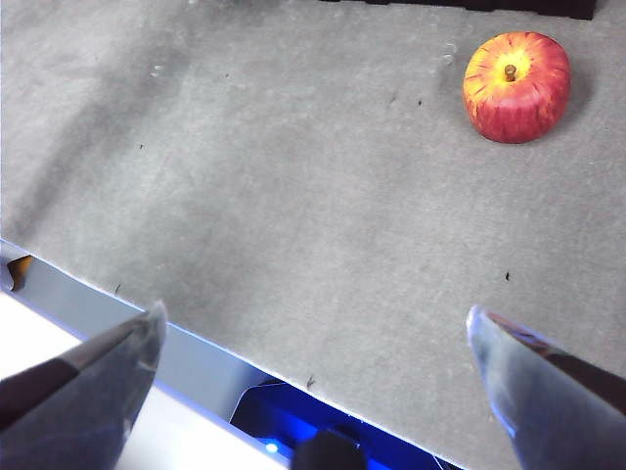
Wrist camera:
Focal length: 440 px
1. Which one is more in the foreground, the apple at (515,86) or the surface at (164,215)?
It looks like the apple at (515,86) is nearer.
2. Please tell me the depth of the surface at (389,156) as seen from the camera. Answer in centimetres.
That's 37.2 centimetres.
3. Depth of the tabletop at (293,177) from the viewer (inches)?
It's about 15.6 inches away.
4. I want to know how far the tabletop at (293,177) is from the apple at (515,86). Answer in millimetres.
I'd say 191 millimetres.
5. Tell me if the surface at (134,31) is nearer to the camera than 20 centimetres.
No
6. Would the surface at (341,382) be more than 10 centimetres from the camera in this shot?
Yes
